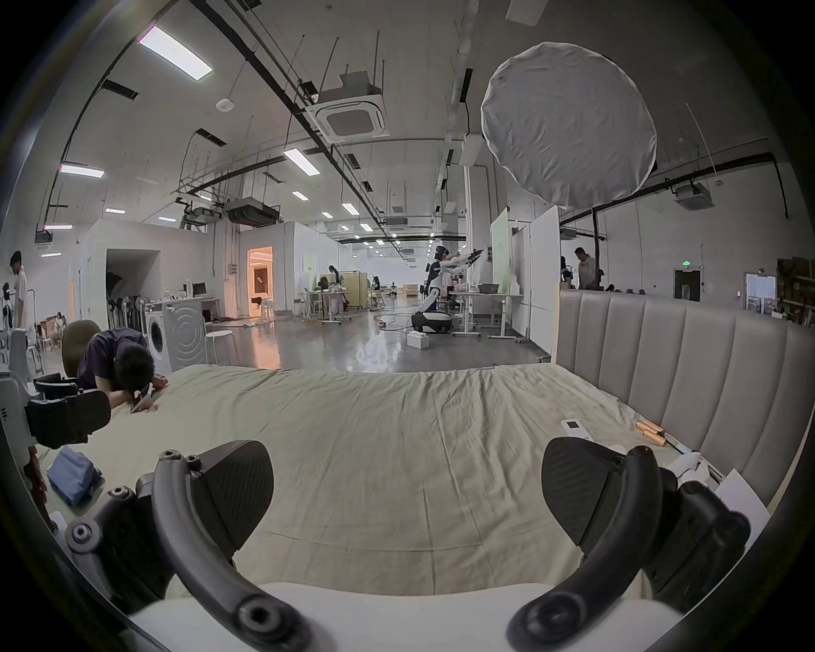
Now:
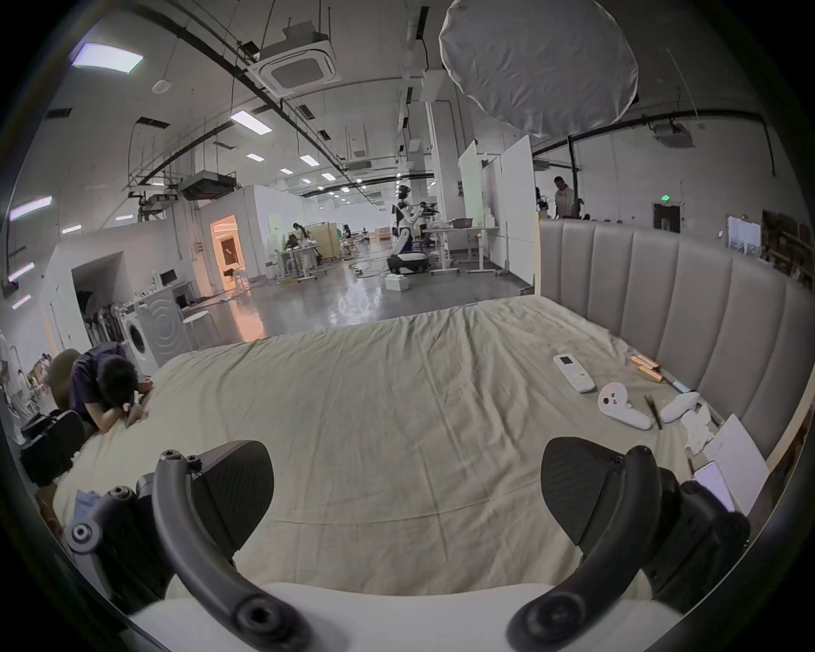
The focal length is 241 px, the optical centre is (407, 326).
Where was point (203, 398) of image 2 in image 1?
[218, 409]
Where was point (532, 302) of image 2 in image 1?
[547, 370]
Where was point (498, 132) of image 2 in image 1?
[529, 200]
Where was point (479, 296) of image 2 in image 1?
[496, 361]
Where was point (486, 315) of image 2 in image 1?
[501, 379]
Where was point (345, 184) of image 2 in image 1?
[380, 236]
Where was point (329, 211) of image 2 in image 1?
[361, 260]
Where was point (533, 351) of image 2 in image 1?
[542, 415]
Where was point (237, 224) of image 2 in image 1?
[272, 256]
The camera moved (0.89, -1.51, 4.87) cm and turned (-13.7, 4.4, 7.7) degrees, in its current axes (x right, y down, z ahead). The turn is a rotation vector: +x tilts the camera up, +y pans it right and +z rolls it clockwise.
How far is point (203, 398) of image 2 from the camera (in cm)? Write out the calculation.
In image 1: (218, 409)
Lens distortion: too large to triangulate
Depth ≈ 56.2 cm
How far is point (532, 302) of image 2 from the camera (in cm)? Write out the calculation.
In image 1: (547, 370)
Lens distortion: too large to triangulate
Depth ≈ 93.5 cm
